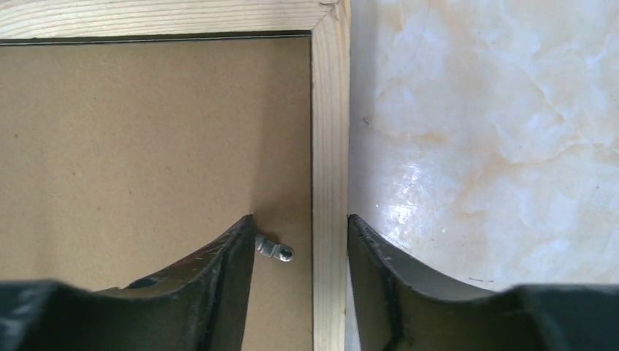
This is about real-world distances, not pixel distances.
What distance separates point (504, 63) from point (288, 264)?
13.8 cm

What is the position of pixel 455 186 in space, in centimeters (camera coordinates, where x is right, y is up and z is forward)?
(6.9, -0.4, 15.0)

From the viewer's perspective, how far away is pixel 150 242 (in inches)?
6.50

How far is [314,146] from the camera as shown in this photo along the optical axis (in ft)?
0.49

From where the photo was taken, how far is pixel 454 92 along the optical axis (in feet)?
0.47

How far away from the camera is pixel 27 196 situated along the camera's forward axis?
164mm

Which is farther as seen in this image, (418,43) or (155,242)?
(155,242)

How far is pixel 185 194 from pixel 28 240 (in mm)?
94

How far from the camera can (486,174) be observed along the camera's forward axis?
14.8cm

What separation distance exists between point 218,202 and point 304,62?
0.08 meters

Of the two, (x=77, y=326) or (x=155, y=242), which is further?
(x=155, y=242)

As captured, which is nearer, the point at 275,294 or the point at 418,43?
the point at 418,43

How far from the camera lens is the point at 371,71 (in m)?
0.14

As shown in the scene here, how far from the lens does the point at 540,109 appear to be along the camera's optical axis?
141mm

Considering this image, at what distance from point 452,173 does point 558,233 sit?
61 millimetres

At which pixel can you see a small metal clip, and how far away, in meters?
(274, 249), 0.160 meters

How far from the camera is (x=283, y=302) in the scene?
0.17m

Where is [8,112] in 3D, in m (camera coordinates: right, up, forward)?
(-0.149, 0.032, 0.154)
